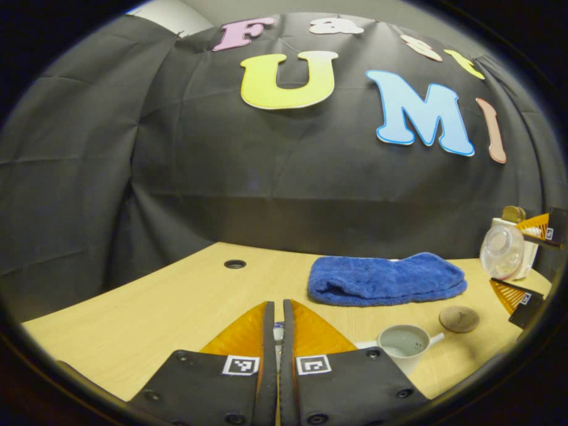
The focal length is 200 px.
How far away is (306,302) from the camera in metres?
0.329

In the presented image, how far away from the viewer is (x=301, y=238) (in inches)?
23.50

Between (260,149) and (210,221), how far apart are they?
32.1cm

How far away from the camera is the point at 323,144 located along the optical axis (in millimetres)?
536

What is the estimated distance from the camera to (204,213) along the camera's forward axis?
2.127ft

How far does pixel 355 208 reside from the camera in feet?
1.768

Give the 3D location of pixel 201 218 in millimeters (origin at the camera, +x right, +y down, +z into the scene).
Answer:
(-291, 23, 656)

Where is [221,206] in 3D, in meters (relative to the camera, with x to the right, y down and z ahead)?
(-0.207, -0.025, 0.630)

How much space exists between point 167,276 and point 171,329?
0.647 ft

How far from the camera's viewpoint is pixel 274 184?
580 millimetres

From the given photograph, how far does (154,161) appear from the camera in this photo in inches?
25.29

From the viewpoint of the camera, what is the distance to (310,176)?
0.555 m

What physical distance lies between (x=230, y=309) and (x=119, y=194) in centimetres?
68.3

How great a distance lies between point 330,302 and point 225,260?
31.7 centimetres

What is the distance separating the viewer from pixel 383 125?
0.486 meters

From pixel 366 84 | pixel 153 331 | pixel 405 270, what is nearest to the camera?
pixel 153 331

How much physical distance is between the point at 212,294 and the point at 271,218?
1.079 ft

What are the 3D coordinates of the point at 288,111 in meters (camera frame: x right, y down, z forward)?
(0.015, -0.362, 0.545)

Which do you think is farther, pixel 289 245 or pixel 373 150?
pixel 289 245

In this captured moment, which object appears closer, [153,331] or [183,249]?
[153,331]

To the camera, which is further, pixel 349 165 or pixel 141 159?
pixel 141 159

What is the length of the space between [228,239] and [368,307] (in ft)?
1.665

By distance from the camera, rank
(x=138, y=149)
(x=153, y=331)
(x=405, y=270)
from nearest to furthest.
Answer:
(x=153, y=331) → (x=405, y=270) → (x=138, y=149)
